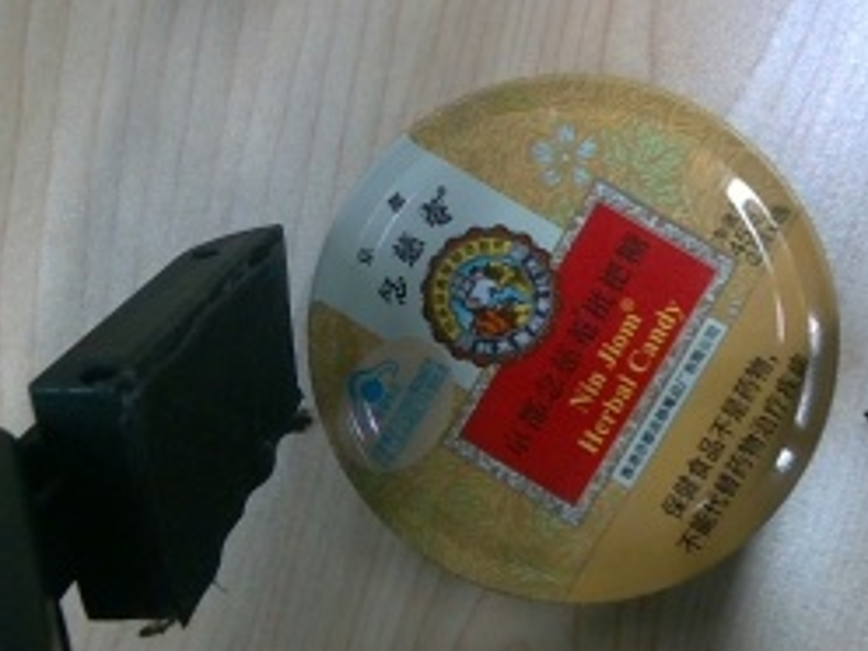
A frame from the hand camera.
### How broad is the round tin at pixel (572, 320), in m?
around 0.059 metres

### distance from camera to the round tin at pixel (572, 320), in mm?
around 84 millimetres

